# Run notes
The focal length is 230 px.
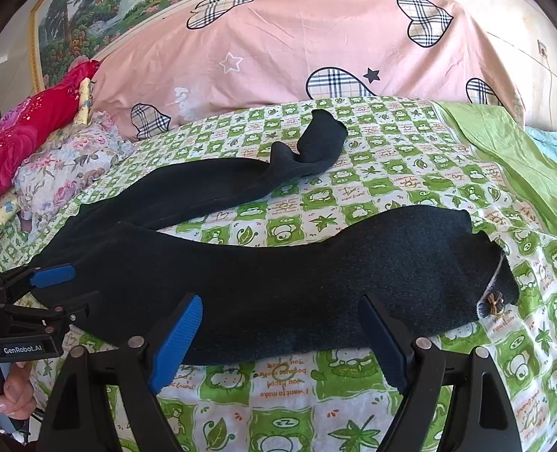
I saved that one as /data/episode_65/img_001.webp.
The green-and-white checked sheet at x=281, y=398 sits 10.7cm from the camera.
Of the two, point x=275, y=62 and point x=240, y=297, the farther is point x=275, y=62.
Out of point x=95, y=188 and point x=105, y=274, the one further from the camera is point x=95, y=188.
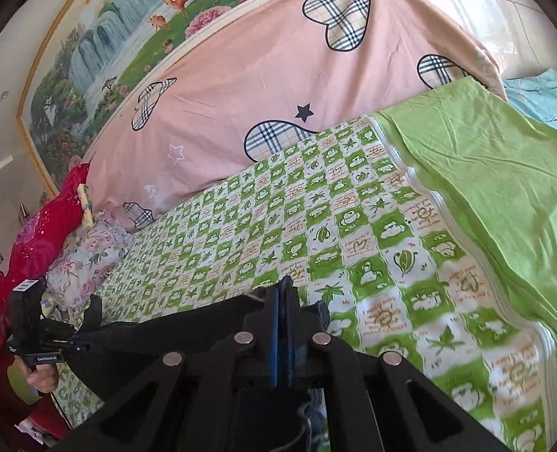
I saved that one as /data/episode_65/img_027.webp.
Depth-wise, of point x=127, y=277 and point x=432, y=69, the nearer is point x=432, y=69.
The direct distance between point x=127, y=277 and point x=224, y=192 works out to 38.6cm.
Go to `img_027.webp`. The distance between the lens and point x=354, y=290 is 19.1cm.
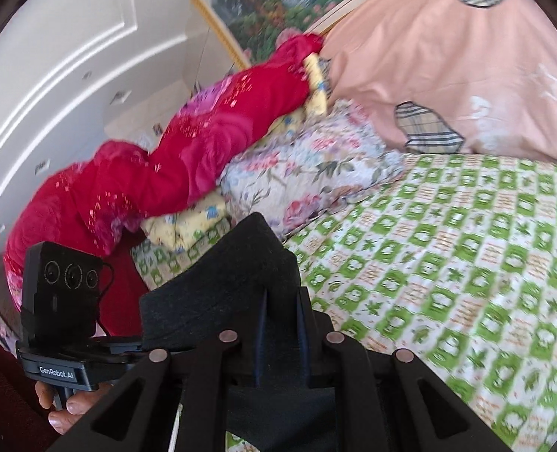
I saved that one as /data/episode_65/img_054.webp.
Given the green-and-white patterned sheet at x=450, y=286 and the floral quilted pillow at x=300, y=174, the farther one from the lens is the floral quilted pillow.
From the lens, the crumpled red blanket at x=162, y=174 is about 43.9cm away.
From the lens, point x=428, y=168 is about 38.6cm away.
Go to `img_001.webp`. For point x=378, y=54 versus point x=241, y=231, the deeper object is point x=378, y=54.
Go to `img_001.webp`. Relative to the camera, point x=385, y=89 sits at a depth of 47.1cm.
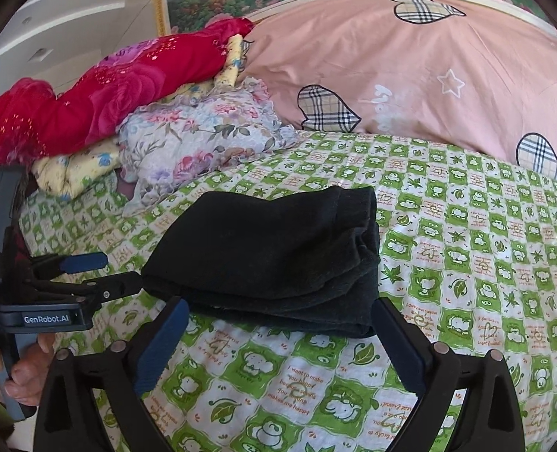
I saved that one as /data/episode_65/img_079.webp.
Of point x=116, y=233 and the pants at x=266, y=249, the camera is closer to the pants at x=266, y=249.
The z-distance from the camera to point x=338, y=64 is 40.9cm.
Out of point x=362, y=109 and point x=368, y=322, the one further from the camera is point x=362, y=109.
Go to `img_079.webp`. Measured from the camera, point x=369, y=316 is 14.8cm away.
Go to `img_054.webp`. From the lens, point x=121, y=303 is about 50.4cm away.
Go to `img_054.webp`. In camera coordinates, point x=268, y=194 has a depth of 50.1cm.
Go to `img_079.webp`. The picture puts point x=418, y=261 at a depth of 22.4cm.
